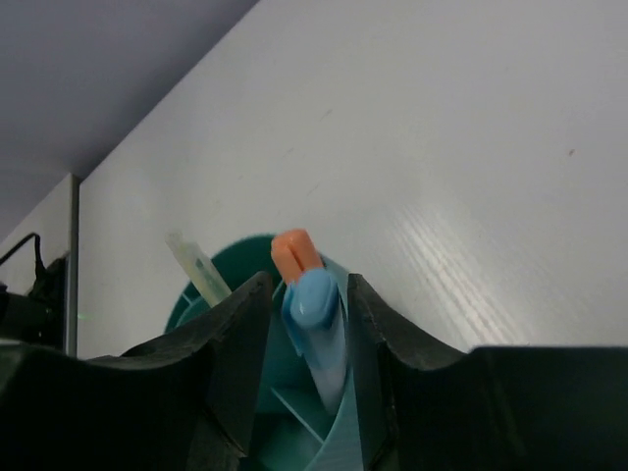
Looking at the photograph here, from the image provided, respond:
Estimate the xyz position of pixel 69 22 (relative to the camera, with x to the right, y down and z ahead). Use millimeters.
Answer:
(-361, -300, 542)

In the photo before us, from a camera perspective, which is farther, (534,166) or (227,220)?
(227,220)

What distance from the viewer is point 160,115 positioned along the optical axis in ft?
2.004

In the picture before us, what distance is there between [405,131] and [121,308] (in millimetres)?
391

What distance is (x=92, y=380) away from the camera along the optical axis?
42 mm

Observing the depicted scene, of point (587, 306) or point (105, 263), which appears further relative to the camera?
point (105, 263)

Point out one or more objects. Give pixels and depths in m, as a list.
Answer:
- light-blue marker (319, 315): 0.183 m
- orange marker (294, 250): 0.199 m

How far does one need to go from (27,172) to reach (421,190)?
0.718m

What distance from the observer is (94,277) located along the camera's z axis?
1.752ft

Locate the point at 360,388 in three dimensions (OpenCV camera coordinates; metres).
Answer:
(0.010, 0.040, 0.099)

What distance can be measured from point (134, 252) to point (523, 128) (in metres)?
0.459

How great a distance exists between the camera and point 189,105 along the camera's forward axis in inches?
22.31

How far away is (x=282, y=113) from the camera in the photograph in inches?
17.26

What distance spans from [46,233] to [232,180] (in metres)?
0.443

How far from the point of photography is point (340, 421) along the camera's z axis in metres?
0.175

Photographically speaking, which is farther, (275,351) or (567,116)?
(567,116)

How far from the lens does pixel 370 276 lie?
30.0 cm

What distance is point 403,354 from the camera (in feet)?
0.238
